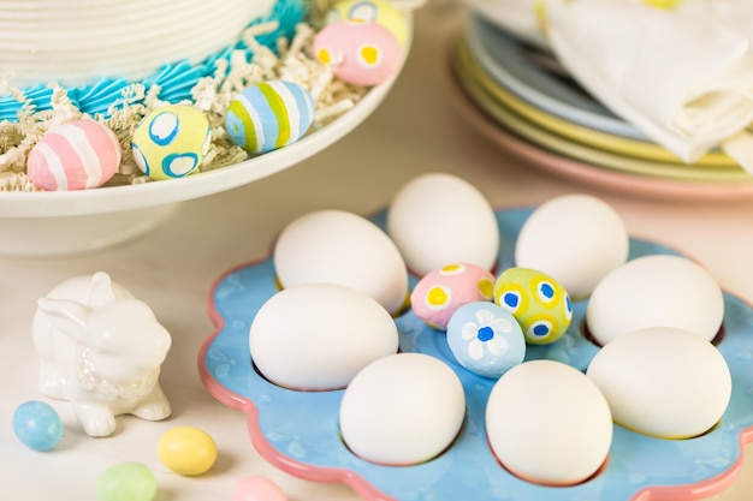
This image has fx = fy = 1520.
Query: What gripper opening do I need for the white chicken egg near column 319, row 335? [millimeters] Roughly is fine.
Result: 41
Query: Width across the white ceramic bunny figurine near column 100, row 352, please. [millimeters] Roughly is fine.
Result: 51
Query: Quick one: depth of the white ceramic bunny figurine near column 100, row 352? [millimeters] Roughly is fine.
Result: 565
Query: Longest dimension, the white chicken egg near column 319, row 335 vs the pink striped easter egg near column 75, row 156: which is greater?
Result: white chicken egg
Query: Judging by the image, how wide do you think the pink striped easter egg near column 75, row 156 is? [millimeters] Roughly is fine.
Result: 26
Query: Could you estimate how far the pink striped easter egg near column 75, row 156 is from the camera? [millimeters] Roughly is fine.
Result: 577
